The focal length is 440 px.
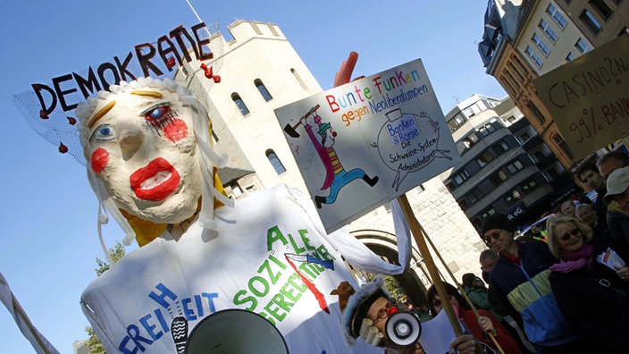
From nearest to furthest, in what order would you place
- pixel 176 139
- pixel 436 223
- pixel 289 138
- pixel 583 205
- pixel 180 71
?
pixel 289 138
pixel 176 139
pixel 180 71
pixel 583 205
pixel 436 223

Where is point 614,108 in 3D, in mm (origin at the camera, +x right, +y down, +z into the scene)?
(2925, -667, 4270)

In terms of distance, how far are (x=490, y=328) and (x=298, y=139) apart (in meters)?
1.57

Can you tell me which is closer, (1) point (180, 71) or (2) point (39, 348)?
(2) point (39, 348)

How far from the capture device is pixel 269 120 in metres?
15.4

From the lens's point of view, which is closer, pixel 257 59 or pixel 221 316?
pixel 221 316

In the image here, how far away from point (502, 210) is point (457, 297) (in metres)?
39.3

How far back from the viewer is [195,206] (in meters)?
2.93

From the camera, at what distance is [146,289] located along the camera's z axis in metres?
2.72

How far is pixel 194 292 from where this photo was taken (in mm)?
2670

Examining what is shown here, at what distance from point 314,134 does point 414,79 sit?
30.9 inches

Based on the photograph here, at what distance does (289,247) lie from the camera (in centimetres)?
280

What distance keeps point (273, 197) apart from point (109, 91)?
1.43m

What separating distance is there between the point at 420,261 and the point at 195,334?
519 inches

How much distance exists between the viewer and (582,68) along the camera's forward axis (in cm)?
435

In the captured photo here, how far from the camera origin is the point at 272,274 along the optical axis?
271cm

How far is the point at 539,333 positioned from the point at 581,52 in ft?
86.6

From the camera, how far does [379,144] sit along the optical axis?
2.56m

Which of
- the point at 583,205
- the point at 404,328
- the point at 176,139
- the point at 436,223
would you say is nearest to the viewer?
the point at 404,328

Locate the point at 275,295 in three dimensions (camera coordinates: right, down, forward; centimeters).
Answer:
(-24, 72, 265)

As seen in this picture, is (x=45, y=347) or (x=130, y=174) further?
(x=130, y=174)

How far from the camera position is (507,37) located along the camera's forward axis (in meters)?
33.4

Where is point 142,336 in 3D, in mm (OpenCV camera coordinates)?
(-1021, 947, 2598)
